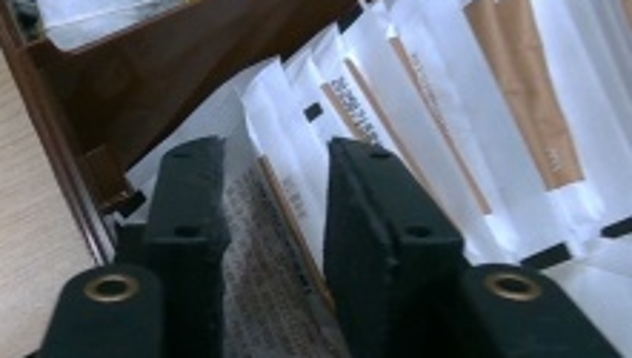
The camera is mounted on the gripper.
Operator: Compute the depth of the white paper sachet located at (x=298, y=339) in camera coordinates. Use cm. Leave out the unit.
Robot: 10.5
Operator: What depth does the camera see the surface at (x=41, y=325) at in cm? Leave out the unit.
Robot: 14.0
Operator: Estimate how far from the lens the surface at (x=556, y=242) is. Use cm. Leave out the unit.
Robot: 10.9
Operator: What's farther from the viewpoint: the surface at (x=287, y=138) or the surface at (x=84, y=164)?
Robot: surface at (x=287, y=138)
